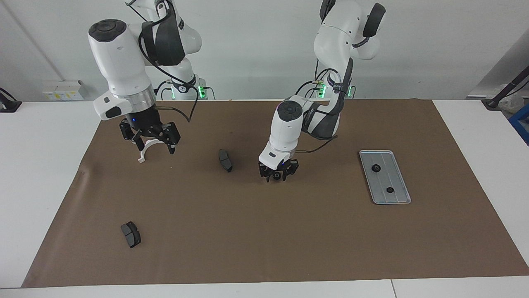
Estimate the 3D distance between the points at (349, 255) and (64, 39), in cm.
201.1
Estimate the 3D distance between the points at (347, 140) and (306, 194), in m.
0.326
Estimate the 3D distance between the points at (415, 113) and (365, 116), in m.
0.250
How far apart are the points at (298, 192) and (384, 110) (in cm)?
62.0
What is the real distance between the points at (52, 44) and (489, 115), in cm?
251.9
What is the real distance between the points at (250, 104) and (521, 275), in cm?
117.0
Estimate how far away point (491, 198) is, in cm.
96.6
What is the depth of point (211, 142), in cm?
109.5
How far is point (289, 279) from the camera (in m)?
0.787
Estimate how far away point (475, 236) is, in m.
0.883
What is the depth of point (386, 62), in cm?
185.1
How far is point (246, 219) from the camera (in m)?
0.896
